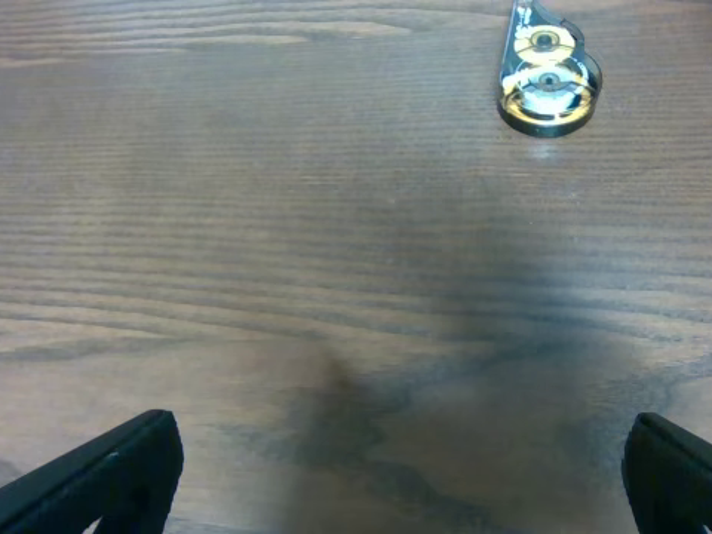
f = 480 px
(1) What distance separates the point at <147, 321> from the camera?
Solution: 21.4 centimeters.
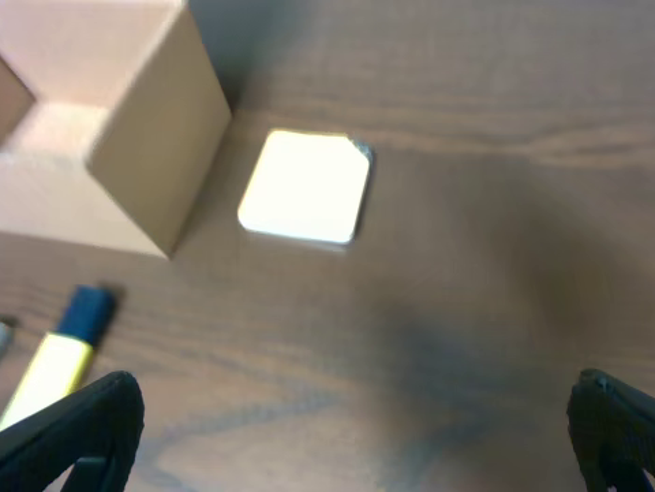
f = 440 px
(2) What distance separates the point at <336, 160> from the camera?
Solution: 31.1 centimeters.
